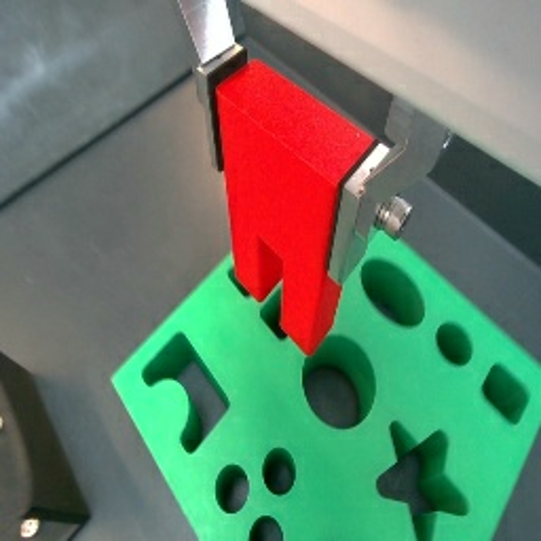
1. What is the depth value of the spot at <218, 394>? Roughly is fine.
0.28m
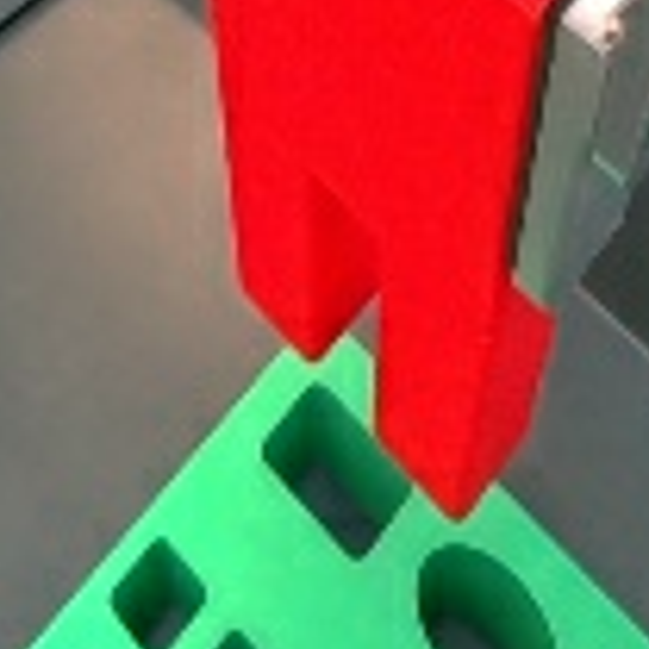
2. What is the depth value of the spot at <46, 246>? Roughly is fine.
0.48m
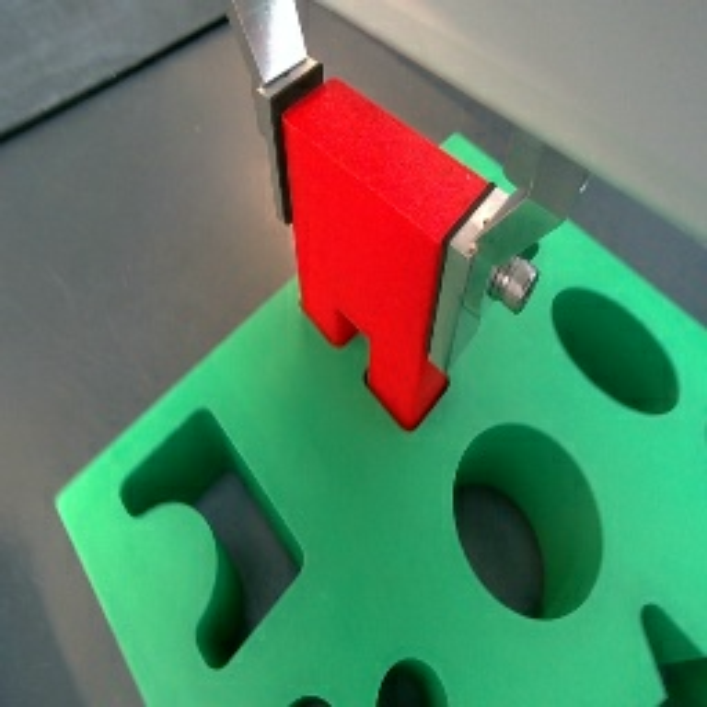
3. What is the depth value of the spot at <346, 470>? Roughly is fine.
0.16m
